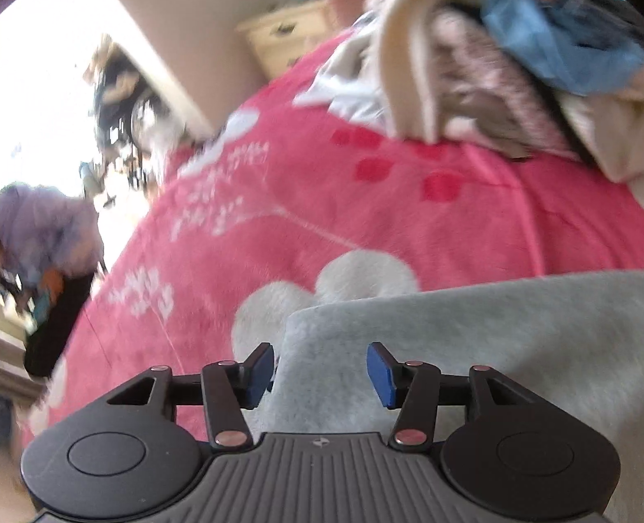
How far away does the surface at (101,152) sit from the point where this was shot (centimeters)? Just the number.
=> 140.1
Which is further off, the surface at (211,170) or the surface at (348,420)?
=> surface at (211,170)
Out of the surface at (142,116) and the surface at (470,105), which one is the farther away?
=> surface at (142,116)
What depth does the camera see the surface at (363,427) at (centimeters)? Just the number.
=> 17.9
